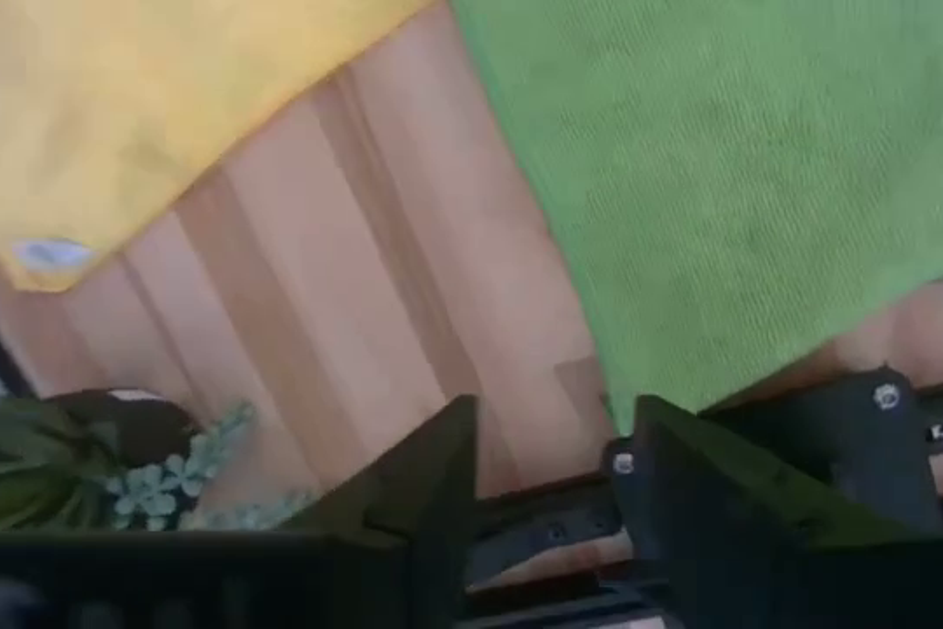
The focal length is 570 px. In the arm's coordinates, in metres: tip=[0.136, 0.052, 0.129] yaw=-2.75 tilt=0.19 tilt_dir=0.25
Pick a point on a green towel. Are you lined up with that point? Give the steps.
Green towel: pixel (786, 151)
Where the gripper would land: (591, 254)
Offset right in the image ≈ 0.073 m
Offset up in the image ≈ 0.043 m
Image right, in the arm's axes = (cos(yaw), sin(yaw)) = (cos(-2.75), sin(-2.75)) = (-0.924, -0.382)
Image up, in the arm's axes = (-sin(yaw), cos(yaw)) = (0.382, -0.924)
Move = offset right × image right + offset up × image up = 0.073 × (-0.924, -0.382) + 0.043 × (0.382, -0.924) = (-0.051, -0.068) m
Target = tip + move = (0.136, 0.052) + (-0.051, -0.068) = (0.085, -0.016) m
Distance to move = √((-0.051)² + (-0.068)²) = 0.085 m
Lined up (within 0.02 m)? 0.085 ≥ 0.02, so no
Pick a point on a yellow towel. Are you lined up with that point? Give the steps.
Yellow towel: pixel (107, 89)
Where the gripper would land: (591, 254)
Offset right in the image ≈ -0.221 m
Offset up in the image ≈ 0.067 m
Image right, in the arm's axes = (cos(yaw), sin(yaw)) = (cos(-2.75), sin(-2.75)) = (-0.924, -0.382)
Image up, in the arm's axes = (-sin(yaw), cos(yaw)) = (0.382, -0.924)
Move = offset right × image right + offset up × image up = -0.221 × (-0.924, -0.382) + 0.067 × (0.382, -0.924) = (0.230, 0.023) m
Target = tip + move = (0.136, 0.052) + (0.230, 0.023) = (0.366, 0.075) m
Distance to move = √(0.230² + 0.023²) = 0.231 m
Lined up (within 0.02 m)? 0.231 ≥ 0.02, so no
